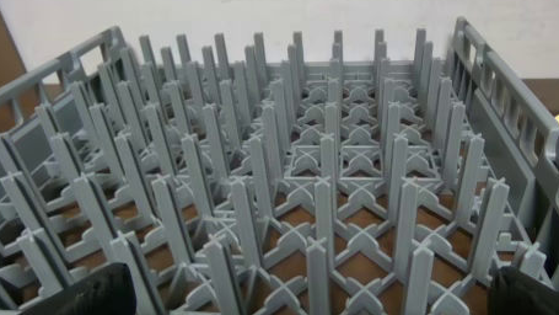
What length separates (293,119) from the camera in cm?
46.5

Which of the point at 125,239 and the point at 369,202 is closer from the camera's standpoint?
the point at 125,239

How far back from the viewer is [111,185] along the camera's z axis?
0.405 metres

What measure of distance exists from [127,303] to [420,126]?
399 mm

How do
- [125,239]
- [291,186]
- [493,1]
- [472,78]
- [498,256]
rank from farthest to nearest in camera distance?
1. [493,1]
2. [472,78]
3. [291,186]
4. [498,256]
5. [125,239]

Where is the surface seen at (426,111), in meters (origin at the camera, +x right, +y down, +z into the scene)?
(0.169, -0.053, 0.444)

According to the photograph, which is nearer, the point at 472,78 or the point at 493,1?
the point at 472,78

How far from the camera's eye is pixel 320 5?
544mm

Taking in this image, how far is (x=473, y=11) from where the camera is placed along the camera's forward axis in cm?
51.5

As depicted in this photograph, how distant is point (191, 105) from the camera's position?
21.27 inches

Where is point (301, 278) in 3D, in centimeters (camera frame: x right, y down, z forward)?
(1.6, 8.3, 27.8)

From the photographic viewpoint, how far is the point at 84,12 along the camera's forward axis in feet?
1.987

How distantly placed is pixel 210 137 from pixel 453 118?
21.7cm

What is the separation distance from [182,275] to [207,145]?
6.78 inches

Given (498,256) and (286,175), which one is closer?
(498,256)

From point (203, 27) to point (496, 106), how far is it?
415 mm

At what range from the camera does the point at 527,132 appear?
29.5cm

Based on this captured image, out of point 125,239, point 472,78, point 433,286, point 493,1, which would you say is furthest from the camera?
point 493,1

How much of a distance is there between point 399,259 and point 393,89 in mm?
284

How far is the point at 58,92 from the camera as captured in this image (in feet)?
1.590

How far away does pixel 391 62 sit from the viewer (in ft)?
1.845

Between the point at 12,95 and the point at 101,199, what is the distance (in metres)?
0.211

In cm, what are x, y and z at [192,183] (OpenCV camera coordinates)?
(-7.0, 2.1, 33.4)
